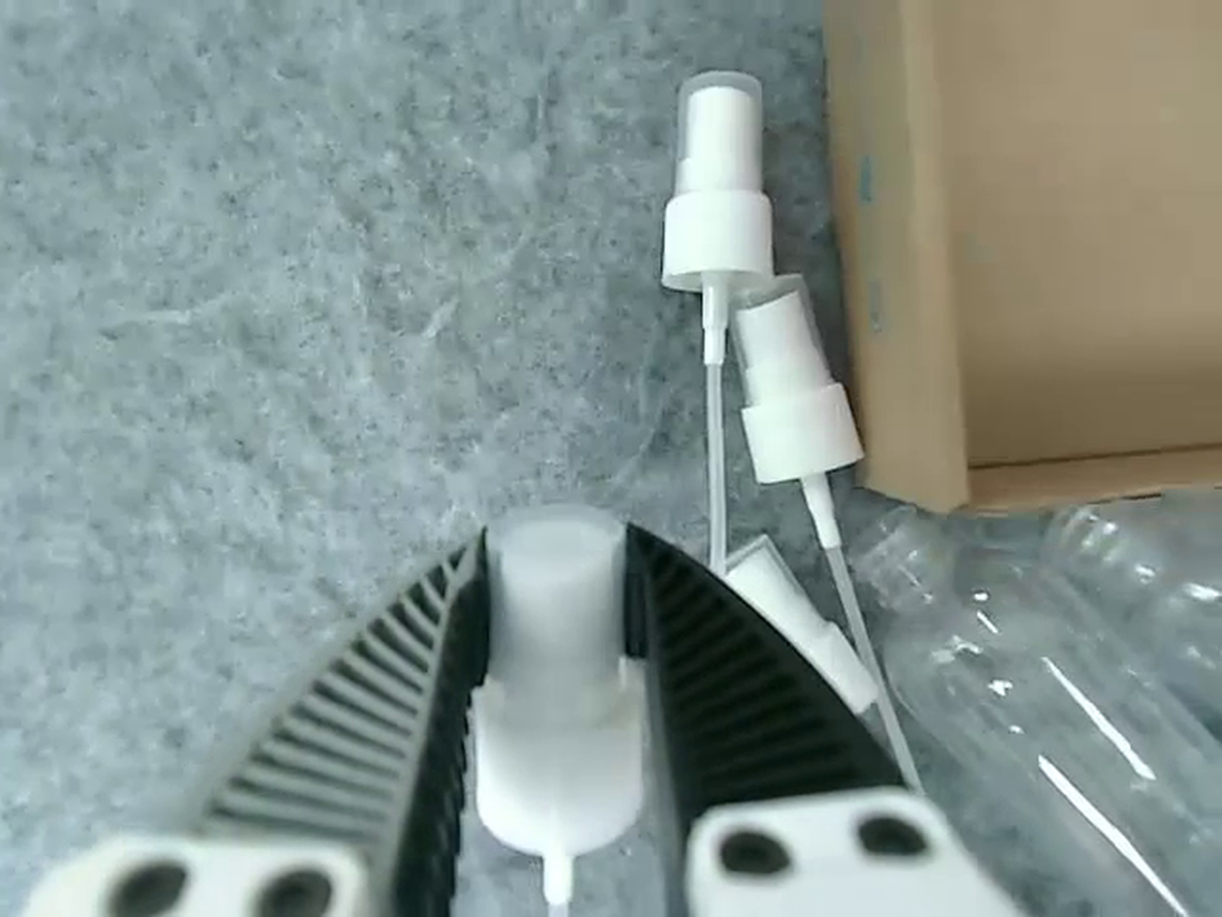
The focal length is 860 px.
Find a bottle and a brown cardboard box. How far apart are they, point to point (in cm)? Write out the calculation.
Bottle: at (1007, 667), depth ≈ 18.9 cm
Brown cardboard box: at (1028, 144), depth ≈ 18.5 cm
Difference in the image plane ≈ 11.3 cm
Depth difference = 18.9 − 18.5 = 0.4 cm
Distance = √(difference in the image plane² + depth difference²) = √(11.3² + 0.4²) = 11.3 cm
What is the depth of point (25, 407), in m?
0.192
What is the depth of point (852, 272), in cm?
18.4
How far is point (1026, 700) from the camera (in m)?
0.189
